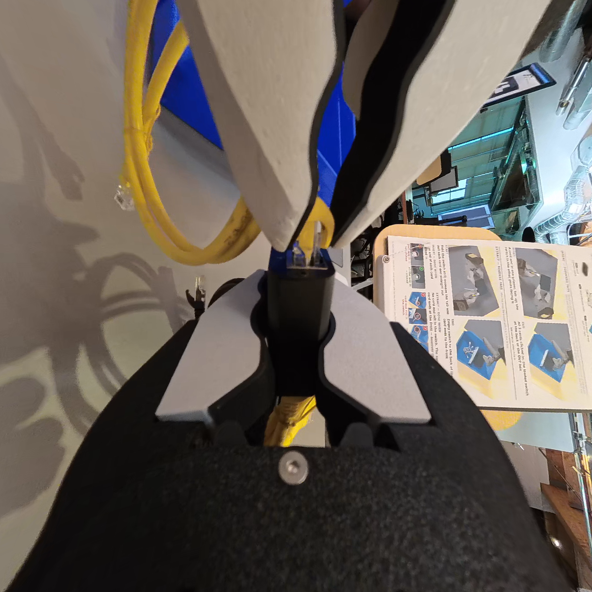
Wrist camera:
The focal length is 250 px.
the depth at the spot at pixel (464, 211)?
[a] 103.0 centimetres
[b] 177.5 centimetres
b
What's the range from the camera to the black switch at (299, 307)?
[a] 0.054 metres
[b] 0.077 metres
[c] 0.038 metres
b
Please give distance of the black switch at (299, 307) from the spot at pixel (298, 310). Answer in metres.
0.001 metres
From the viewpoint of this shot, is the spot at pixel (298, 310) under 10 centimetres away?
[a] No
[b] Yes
b
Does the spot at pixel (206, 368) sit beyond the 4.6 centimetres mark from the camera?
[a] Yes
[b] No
a
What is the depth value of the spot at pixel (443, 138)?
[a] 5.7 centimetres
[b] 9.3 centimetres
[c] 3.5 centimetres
a
